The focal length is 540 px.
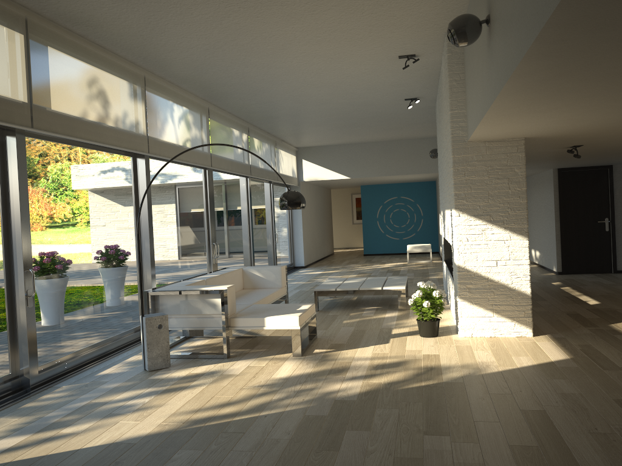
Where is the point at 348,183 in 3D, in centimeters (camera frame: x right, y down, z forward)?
(107, -122, 1540)

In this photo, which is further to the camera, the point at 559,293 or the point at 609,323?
the point at 559,293

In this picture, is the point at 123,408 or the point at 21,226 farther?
the point at 21,226

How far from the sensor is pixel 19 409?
12.7ft

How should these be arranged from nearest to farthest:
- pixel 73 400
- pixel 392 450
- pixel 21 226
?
pixel 392 450
pixel 73 400
pixel 21 226

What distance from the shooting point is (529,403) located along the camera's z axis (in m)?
3.50

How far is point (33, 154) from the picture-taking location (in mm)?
4512

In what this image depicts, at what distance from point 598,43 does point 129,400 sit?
3679 millimetres

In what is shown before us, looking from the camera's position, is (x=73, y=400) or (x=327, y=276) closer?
(x=73, y=400)

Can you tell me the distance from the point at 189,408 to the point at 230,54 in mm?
3673

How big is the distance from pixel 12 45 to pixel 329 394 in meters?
3.55

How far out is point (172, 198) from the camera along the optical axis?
6.83 meters

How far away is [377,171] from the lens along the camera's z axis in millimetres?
13191

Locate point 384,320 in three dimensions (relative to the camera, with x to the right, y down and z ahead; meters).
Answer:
(0.88, 1.13, 6.44)

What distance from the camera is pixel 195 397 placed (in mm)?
3950

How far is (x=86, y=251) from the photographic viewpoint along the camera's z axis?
17.0ft

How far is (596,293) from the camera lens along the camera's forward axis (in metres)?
7.60

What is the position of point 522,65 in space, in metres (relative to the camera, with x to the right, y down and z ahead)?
(1.01, -0.77, 2.57)

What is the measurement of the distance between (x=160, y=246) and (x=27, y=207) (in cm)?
219

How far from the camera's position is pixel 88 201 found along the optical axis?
524 centimetres

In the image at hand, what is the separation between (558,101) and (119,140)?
412 cm

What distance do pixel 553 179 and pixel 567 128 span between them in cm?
552

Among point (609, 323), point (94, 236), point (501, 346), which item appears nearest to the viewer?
point (501, 346)
